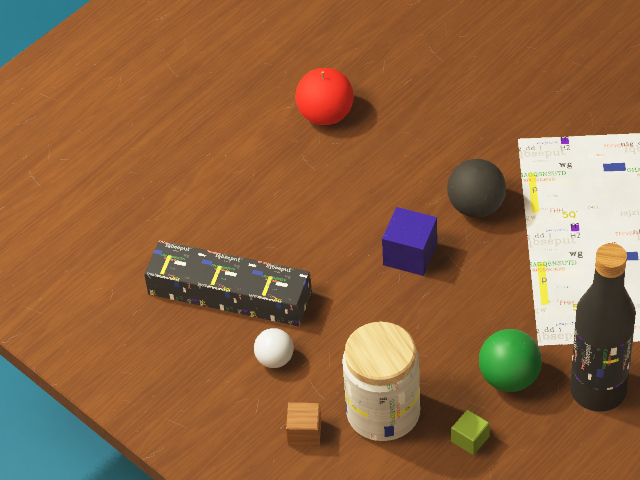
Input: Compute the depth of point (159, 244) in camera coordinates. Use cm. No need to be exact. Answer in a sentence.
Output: It's about 227 centimetres away.
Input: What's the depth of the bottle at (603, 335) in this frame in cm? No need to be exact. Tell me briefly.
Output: Close to 204 centimetres.
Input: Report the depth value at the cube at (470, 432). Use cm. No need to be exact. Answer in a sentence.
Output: I'd say 211 centimetres.
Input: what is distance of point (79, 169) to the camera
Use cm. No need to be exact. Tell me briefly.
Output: Maybe 239 centimetres.
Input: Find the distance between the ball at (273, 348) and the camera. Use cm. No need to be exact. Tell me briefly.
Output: 217 centimetres, roughly.
